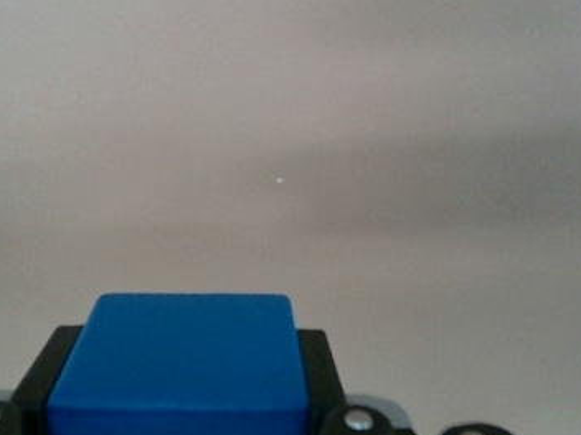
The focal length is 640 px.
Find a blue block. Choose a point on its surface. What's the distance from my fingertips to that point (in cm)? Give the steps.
Where the fingertips would meet: pixel (194, 364), depth ≈ 16.4 cm
Blue block: pixel (179, 402), depth ≈ 11.8 cm
Ahead = object depth - fingertip depth = 11.8 - 16.4 = -4.6 cm
Right of the fingertips ≈ 0.0 cm
Down from the fingertips ≈ -1.0 cm
Total distance = √(ahead² + right² + down²) = √((-4.6)² + 0.0² + (-1.0)²) = 4.7 cm
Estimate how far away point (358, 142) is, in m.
0.39
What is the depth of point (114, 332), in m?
0.14
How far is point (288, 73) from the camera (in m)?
0.38
